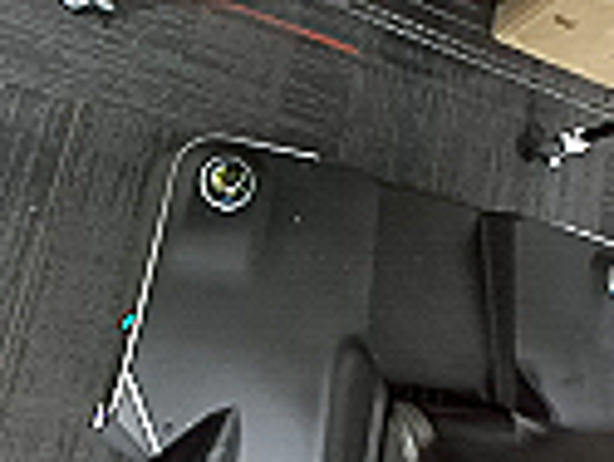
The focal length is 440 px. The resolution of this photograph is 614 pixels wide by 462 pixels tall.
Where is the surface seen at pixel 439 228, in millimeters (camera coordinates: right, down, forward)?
(171, -3, 576)

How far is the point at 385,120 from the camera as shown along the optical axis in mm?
842

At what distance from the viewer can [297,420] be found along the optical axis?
1.337 feet

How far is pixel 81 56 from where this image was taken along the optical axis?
2.204ft

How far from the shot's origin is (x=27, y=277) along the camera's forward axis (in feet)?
1.998

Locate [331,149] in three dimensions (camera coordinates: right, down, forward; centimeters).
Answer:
(4.3, -14.5, 79.6)

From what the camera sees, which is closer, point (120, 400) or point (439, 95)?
point (120, 400)

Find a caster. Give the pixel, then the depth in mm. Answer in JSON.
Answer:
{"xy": [557, 144], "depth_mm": 882}

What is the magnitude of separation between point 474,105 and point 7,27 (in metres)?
0.832

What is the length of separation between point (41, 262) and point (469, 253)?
0.593m

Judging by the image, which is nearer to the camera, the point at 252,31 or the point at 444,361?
the point at 444,361

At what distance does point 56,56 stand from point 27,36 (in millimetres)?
48

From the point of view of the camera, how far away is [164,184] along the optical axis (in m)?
0.438

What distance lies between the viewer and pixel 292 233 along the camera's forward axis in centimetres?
45.7

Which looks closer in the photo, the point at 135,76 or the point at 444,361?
the point at 444,361

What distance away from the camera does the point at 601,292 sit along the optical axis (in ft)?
1.929

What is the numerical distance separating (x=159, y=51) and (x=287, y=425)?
0.606 metres

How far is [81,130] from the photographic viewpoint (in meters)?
0.658
